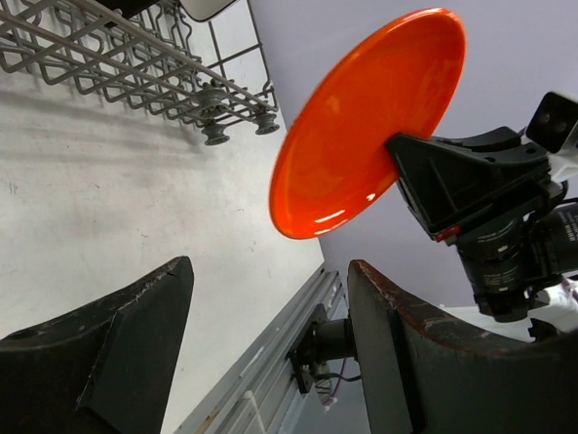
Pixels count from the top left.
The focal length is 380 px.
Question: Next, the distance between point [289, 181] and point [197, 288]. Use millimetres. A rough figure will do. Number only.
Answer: 212

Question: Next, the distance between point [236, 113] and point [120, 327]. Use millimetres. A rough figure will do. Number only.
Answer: 370

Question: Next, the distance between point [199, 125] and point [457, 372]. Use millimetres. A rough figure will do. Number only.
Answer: 435

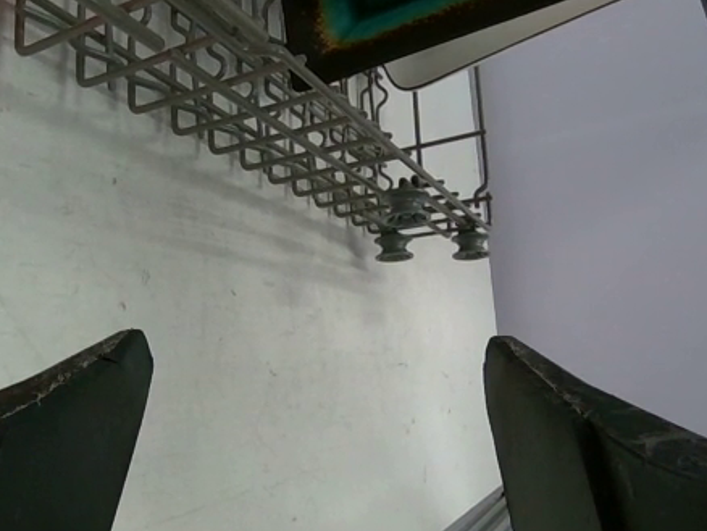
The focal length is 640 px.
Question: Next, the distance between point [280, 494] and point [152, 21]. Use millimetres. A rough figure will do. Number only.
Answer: 263

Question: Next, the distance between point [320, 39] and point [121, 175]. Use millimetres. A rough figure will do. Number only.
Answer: 178

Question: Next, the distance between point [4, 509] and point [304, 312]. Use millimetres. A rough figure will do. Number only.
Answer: 329

